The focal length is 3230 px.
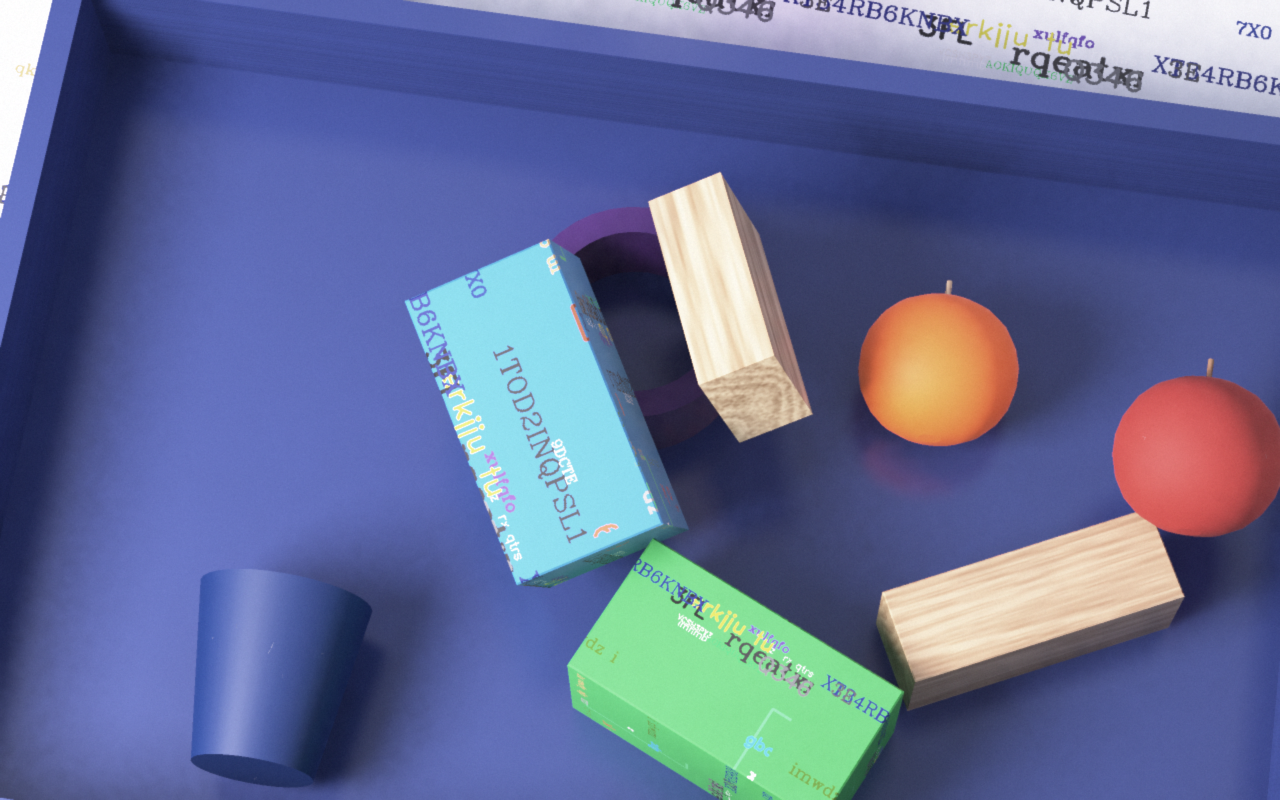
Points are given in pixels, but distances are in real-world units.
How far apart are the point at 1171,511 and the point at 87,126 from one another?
53.4 centimetres

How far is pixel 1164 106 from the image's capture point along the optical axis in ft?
4.731

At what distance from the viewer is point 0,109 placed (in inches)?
60.27

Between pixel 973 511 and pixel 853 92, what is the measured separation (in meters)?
0.196

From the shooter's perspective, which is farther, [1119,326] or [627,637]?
[1119,326]

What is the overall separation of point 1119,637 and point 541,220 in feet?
1.079

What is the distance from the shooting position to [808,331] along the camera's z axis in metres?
1.485

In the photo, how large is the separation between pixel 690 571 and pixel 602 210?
21.4 centimetres

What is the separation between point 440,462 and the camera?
4.809ft

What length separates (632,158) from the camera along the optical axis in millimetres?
1515

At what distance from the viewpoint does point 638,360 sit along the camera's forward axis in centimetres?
148.1

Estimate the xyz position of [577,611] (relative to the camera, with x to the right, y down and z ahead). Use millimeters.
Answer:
(-28, 94, 1441)

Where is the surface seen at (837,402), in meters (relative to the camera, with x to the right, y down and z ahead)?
(0.090, 0.001, 1.473)

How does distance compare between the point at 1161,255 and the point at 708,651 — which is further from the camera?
the point at 1161,255

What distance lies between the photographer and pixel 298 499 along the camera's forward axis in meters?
1.461

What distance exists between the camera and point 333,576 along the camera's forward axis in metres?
1.448
